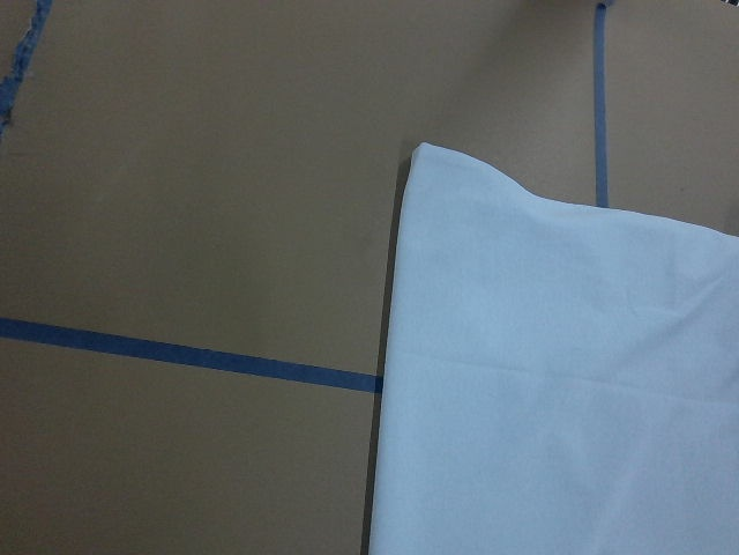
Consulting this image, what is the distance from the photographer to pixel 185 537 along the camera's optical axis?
27.5 cm

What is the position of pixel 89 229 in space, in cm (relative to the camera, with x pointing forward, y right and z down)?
(30.5, -16.0, -2.9)

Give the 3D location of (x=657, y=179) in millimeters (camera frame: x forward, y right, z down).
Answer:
(423, 227, -80)

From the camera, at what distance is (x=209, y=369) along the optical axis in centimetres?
30.0

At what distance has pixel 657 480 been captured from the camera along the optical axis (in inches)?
13.74

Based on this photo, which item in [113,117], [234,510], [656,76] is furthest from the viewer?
[656,76]

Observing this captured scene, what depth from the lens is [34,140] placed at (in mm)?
311

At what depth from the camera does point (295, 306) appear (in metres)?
0.323

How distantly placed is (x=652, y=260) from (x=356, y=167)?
23.1cm

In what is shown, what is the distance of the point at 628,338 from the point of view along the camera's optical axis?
14.71 inches

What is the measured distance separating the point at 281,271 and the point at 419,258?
9.0 cm

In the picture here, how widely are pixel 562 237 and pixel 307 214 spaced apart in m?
0.183

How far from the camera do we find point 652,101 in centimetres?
44.6

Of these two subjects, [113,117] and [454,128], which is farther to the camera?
[454,128]

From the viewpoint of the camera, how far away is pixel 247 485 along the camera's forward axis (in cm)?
28.8

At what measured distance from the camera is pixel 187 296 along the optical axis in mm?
309

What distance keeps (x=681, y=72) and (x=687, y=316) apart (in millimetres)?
222

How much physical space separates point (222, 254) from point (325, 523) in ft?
0.535

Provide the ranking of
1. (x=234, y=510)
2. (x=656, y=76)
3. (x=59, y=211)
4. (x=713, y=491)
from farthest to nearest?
(x=656, y=76)
(x=713, y=491)
(x=59, y=211)
(x=234, y=510)

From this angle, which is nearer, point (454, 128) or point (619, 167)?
point (454, 128)

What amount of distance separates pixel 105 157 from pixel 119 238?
52 mm

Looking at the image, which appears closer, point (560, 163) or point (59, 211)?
point (59, 211)

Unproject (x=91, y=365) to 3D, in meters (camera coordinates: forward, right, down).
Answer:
(0.285, -0.148, 0.045)
